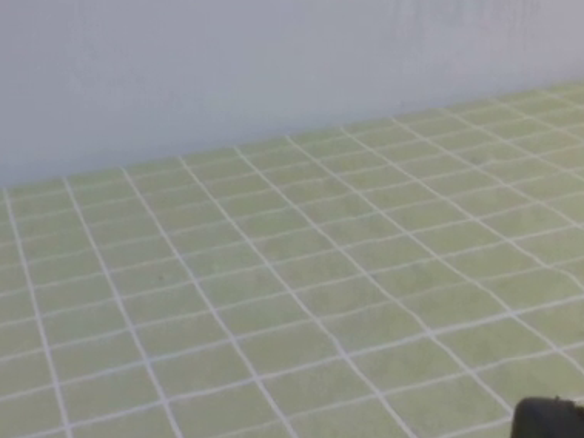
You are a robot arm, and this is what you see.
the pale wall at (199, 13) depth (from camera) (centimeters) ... 77.3
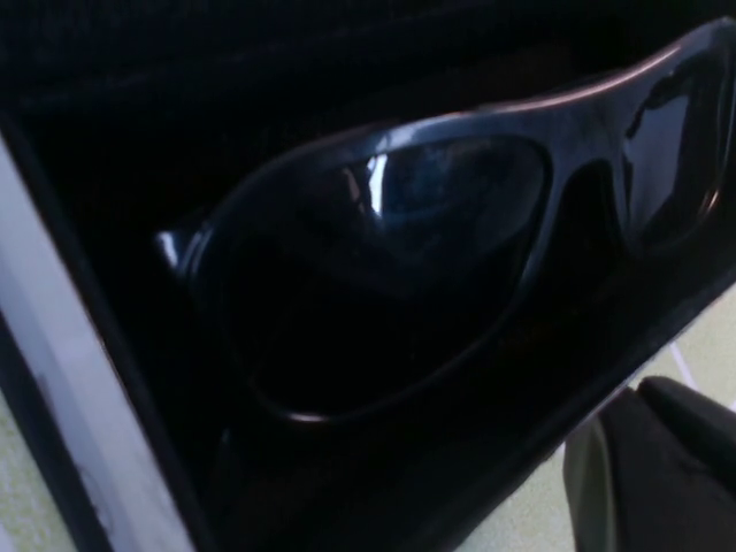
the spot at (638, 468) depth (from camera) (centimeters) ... 8.4
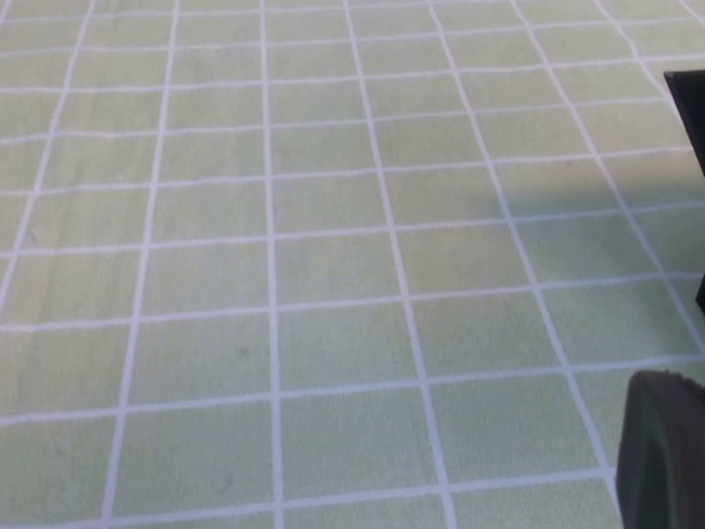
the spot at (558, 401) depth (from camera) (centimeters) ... 27.8
